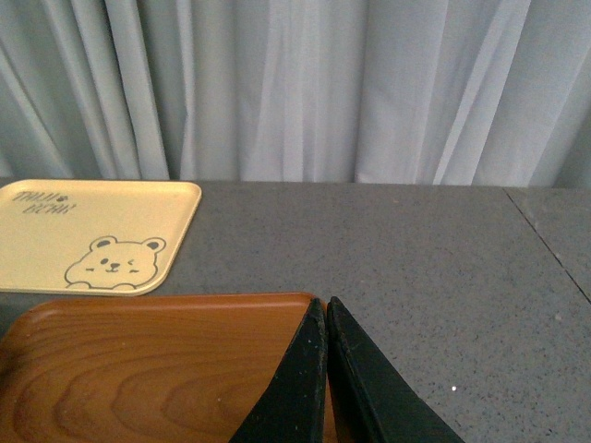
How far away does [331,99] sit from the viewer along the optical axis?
0.533m

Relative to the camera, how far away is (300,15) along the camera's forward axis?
1.460 feet

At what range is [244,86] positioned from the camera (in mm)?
504

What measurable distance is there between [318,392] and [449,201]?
540 mm

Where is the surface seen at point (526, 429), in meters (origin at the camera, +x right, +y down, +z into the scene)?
(0.182, 0.161, 0.287)

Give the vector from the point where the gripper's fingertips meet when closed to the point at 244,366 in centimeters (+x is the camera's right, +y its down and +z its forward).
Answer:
(-5.4, 10.4, 22.7)

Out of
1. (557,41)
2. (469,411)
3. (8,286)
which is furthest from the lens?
(557,41)

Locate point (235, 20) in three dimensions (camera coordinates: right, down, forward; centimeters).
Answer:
(-7.6, -25.9, 46.1)

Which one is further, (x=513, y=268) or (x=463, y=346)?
(x=513, y=268)

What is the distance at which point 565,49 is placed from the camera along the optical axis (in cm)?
44.6

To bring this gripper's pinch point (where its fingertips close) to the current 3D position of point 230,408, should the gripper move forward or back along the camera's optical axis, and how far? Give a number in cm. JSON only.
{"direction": "forward", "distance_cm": 19.7}

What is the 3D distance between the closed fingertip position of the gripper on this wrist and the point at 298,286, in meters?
0.314

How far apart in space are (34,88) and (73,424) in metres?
0.480

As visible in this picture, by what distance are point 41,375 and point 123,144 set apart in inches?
14.14

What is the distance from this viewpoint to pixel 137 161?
0.596 m

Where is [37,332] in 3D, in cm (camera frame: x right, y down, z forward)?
(-25.4, 10.5, 35.7)

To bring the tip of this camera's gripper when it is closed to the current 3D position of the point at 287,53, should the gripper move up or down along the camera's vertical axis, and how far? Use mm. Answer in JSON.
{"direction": "up", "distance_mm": 241}

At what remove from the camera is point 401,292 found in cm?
40.4

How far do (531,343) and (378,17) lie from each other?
1.317 feet

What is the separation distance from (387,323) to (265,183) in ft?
1.033

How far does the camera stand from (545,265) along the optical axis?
0.441 metres

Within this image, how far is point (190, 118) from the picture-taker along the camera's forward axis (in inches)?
21.13

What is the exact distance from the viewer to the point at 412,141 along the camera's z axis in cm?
52.8

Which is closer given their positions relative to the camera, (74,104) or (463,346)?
(463,346)

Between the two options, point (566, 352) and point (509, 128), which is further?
point (509, 128)

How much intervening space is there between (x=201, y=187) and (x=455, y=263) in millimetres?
385

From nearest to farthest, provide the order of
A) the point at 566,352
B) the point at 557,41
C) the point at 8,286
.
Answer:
the point at 566,352 < the point at 8,286 < the point at 557,41
